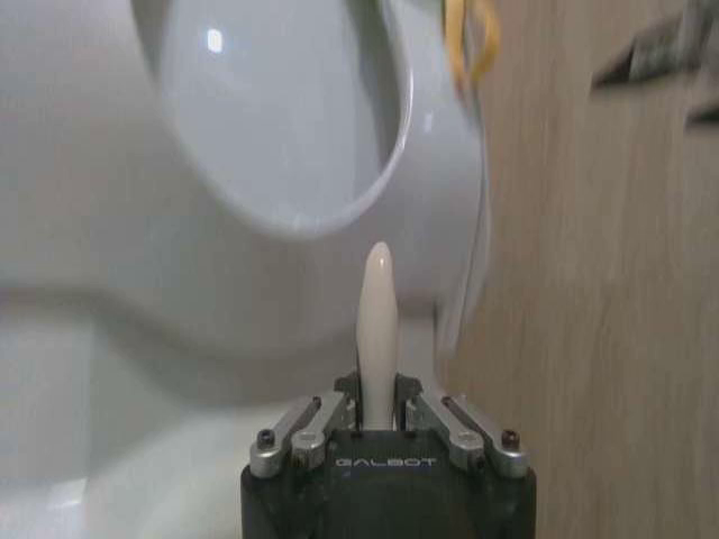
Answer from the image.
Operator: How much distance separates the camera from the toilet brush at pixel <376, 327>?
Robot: 18.2 cm
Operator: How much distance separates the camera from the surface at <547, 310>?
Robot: 64.3 cm
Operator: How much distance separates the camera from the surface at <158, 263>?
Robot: 22.2 cm
